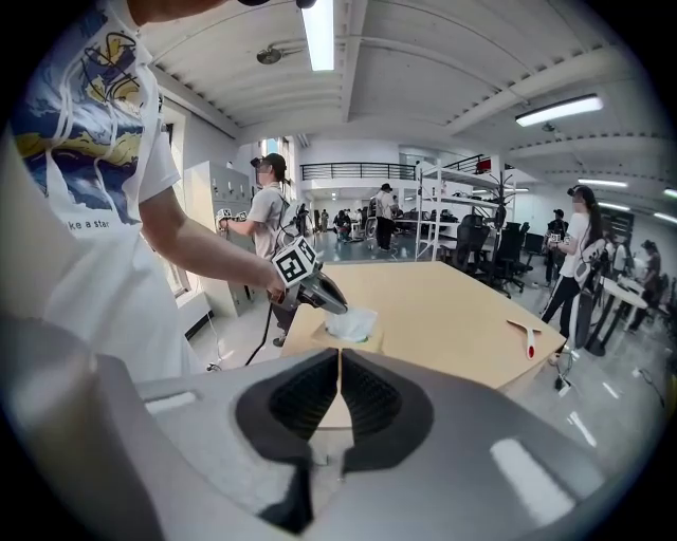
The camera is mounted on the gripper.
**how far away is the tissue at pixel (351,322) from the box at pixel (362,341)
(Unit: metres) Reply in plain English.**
Roughly 0.05 meters.

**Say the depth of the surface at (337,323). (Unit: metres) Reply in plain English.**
0.38 meters or so.

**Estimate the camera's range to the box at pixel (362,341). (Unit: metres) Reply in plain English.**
Approximately 0.35 meters.

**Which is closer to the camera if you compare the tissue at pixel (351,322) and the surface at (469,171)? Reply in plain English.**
Going with the tissue at pixel (351,322).

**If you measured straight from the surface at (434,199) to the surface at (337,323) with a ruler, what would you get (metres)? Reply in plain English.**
Best guess: 2.78 meters.

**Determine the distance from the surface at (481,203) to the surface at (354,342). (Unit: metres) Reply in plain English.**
Around 3.27 meters, point to point.

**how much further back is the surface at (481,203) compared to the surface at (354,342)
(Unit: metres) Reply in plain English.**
I'd say 1.76 meters.

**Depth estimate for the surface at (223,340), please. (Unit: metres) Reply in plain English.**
I'd say 1.40 meters.

